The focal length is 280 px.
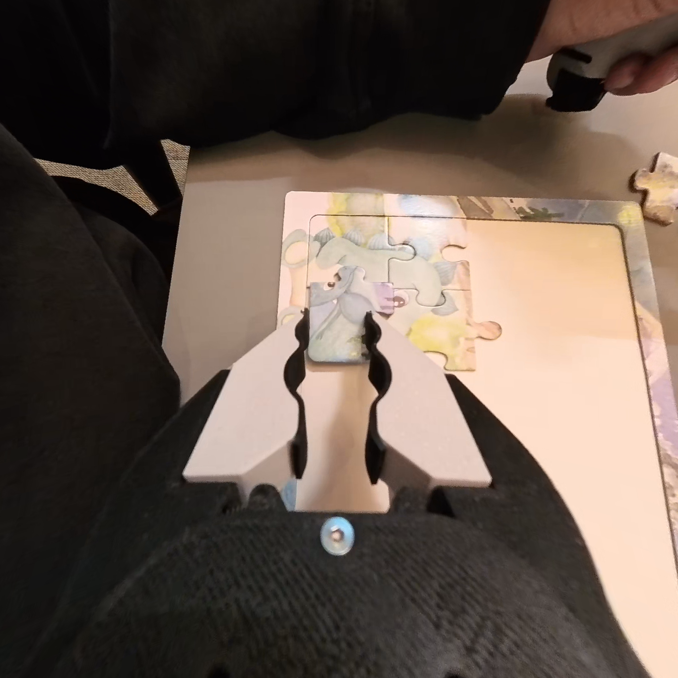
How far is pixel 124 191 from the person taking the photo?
2.784 feet

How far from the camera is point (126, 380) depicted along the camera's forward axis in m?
0.131

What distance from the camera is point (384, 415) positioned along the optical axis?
7.8 centimetres

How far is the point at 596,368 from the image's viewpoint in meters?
0.156

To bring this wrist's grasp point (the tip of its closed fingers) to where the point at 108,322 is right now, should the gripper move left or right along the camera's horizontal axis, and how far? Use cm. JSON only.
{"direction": "left", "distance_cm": 10.4}

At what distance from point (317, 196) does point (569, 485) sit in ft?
0.690

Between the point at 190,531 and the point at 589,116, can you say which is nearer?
the point at 190,531

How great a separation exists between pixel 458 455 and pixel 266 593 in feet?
0.156

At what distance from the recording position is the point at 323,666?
3.7cm

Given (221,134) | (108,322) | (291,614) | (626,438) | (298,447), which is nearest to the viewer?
(291,614)

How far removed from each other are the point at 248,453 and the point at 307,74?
0.181 m

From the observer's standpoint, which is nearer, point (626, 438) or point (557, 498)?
point (557, 498)

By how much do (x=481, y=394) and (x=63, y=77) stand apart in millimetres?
284

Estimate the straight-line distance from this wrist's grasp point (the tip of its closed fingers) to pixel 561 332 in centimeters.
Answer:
12.6

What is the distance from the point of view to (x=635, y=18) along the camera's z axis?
11.8 centimetres

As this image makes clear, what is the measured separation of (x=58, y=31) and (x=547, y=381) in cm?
30.4

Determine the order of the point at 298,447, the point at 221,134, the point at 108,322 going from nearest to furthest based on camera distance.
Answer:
1. the point at 298,447
2. the point at 108,322
3. the point at 221,134

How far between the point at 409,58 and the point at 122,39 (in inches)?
5.42

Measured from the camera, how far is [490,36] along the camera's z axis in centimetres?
12.8

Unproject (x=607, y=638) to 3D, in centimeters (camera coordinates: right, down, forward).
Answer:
(4.0, 4.4, 4.2)

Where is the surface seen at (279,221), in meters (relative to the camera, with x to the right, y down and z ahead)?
(-0.036, -0.071, 0.171)

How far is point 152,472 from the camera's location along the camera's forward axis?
6.4 cm

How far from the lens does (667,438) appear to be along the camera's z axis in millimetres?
150

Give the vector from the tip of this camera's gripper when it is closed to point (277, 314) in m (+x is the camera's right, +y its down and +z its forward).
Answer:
(-0.035, 0.001, 0.008)

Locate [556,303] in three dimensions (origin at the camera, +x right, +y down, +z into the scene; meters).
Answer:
(0.125, -0.020, 0.163)

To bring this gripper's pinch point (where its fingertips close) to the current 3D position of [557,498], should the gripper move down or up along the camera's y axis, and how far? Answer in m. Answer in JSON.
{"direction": "down", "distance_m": 0.048}
